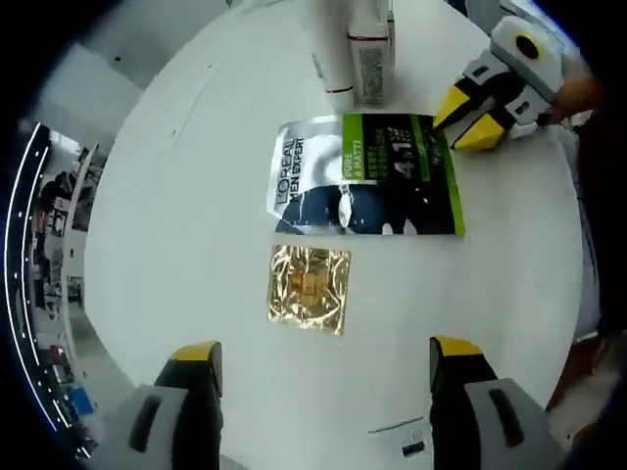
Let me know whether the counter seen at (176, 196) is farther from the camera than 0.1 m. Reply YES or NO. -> YES.
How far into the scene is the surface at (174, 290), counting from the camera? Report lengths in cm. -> The camera is 18.9 cm from the surface at (174, 290).
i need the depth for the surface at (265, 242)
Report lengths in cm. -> That's 16.7 cm.
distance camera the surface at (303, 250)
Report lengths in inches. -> I'd say 6.3 in.
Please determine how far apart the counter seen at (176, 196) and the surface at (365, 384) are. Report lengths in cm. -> Looks like 28.4 cm.
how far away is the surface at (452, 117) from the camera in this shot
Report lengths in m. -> Looks like 0.122 m.
